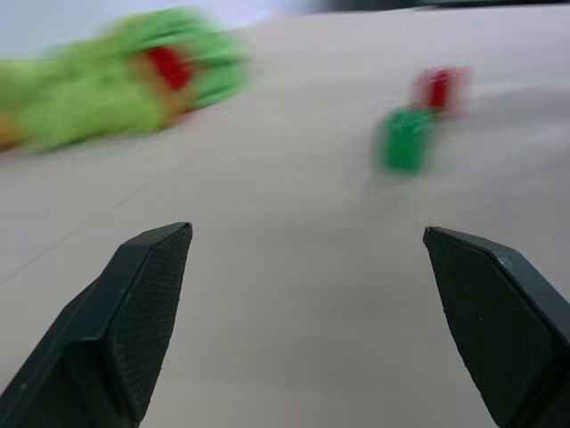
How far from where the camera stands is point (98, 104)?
0.386 meters

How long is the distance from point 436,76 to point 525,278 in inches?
12.79

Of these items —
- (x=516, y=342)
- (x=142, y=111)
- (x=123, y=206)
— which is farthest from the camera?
(x=142, y=111)

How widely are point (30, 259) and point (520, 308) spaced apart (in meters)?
0.283

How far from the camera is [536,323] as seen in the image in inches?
2.37

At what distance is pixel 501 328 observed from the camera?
6.8 centimetres

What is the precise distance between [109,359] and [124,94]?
1.309ft

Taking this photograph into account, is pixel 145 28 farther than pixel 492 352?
Yes

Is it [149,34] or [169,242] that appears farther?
[149,34]

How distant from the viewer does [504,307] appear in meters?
0.067

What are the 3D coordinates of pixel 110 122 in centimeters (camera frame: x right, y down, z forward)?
(-19.2, -10.2, 38.5)

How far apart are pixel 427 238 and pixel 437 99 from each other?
0.938 ft

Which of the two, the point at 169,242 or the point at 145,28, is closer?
the point at 169,242

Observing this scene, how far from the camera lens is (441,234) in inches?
3.73

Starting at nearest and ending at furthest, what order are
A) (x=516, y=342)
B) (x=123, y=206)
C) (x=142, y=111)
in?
(x=516, y=342) → (x=123, y=206) → (x=142, y=111)

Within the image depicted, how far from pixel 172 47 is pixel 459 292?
445mm

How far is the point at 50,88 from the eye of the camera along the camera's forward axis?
38.8 cm

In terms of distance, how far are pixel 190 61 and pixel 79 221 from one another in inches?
9.82

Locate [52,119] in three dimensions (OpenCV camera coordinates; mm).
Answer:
(-262, -109, 391)

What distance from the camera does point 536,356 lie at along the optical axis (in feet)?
0.197

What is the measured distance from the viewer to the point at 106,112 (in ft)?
1.263

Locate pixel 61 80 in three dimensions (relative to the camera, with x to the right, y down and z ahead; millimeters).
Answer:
(-255, -153, 395)

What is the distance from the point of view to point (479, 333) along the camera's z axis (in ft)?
0.245
